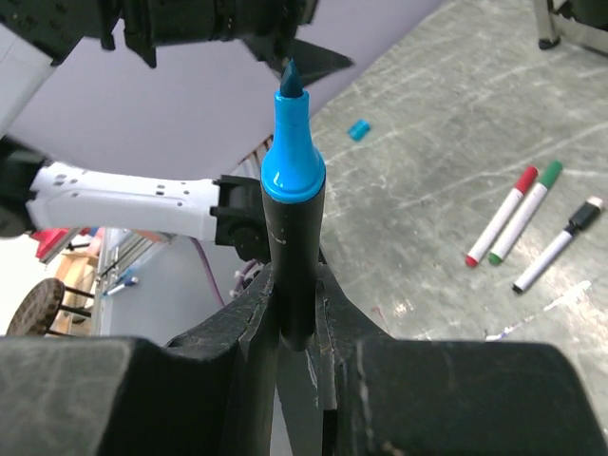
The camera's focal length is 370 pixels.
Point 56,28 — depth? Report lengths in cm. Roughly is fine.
About 26 cm from the camera.
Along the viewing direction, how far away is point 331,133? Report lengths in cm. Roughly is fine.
Around 64 cm.
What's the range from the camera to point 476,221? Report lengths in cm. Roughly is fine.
41 cm from the camera.
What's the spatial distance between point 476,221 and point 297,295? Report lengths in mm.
Close to 344 mm.
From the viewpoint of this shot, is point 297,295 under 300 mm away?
Yep.
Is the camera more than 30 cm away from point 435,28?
Yep.
